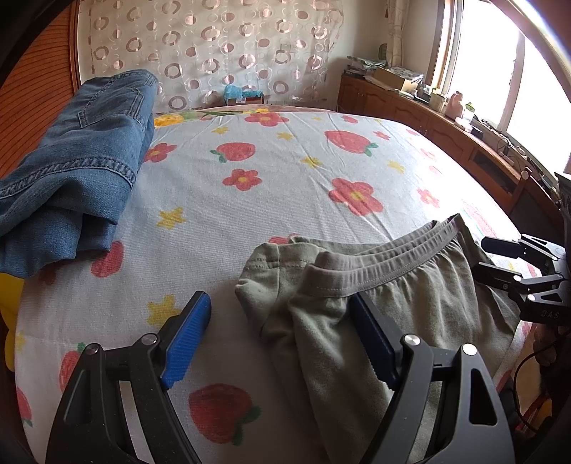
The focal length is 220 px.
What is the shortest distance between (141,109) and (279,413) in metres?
0.267

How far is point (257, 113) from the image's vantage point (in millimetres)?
329

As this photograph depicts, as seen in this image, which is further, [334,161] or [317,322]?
[334,161]

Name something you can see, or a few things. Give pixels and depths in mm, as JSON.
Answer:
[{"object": "elastic waistband", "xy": [383, 275], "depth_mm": 121}, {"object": "strawberry-and-flower printed bedsheet", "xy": [286, 178], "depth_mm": 203}]

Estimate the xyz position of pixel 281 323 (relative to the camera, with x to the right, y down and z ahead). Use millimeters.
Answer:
(1, 41, 105)

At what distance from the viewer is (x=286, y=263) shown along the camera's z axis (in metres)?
0.126

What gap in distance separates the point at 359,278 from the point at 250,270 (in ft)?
0.200

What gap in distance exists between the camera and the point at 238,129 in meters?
0.277

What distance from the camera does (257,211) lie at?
17.1 cm

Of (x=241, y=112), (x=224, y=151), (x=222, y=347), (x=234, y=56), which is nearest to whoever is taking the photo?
(x=222, y=347)

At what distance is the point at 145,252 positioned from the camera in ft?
0.450

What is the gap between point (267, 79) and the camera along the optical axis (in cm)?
149.9

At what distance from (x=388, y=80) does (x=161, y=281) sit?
191.3 centimetres

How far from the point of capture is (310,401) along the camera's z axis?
0.080 m

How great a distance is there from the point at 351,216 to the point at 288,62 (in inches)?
75.98

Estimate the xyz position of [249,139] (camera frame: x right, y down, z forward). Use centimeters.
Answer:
(-3.8, -12.9, 25.8)

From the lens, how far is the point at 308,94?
168.5 cm

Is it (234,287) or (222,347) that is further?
(234,287)
